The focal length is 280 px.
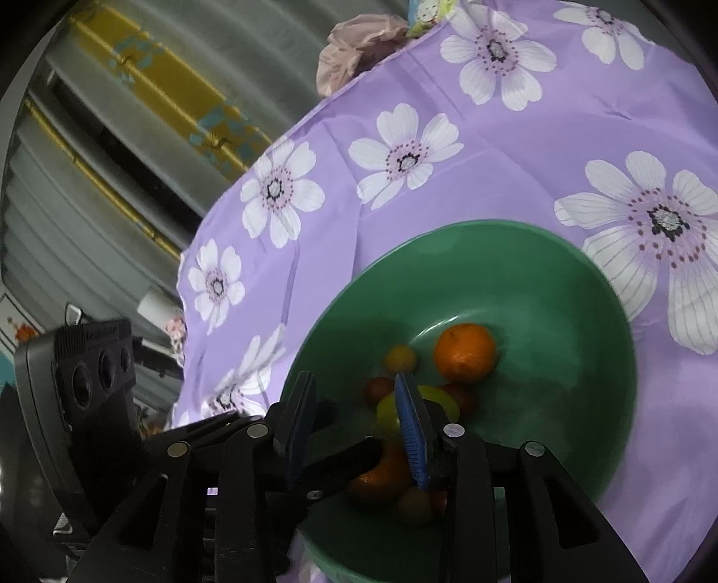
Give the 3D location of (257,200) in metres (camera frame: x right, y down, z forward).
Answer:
(-0.217, -0.233, 0.540)

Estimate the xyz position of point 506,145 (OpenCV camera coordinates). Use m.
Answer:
(0.202, -0.220, 0.289)

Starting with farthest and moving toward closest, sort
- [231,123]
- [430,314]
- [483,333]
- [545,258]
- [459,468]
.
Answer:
[231,123], [430,314], [483,333], [545,258], [459,468]

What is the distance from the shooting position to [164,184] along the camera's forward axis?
32.14 inches

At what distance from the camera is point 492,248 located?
0.136 meters

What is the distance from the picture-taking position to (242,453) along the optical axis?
2.51 inches

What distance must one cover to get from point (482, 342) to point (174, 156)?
1119 mm

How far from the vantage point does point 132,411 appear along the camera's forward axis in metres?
0.109

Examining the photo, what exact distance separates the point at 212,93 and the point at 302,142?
0.598 metres

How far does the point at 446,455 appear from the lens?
7.2 cm

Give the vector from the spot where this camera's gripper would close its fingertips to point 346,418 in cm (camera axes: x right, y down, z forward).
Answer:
(-1.0, 4.3, 6.1)

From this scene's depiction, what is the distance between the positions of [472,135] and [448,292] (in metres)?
0.349

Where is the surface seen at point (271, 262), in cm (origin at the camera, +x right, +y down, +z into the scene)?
(-18.4, -9.7, 56.5)

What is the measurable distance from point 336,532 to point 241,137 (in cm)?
104.8

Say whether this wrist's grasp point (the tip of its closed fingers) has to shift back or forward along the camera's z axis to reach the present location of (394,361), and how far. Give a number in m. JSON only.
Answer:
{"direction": "forward", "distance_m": 0.067}

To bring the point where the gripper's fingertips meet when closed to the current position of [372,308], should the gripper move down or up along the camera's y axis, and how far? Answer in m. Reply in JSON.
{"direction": "up", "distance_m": 0.036}

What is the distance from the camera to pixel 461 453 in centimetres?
6.7

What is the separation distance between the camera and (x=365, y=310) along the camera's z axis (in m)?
0.197

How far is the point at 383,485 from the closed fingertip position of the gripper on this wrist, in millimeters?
63

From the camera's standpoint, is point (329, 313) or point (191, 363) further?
point (191, 363)

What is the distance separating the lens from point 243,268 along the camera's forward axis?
1.975ft

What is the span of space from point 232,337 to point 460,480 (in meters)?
0.527

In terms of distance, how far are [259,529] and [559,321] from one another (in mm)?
154

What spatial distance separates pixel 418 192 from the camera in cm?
35.3

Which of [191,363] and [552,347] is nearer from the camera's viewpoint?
[552,347]

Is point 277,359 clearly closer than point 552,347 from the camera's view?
No

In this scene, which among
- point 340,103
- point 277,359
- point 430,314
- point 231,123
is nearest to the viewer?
point 430,314
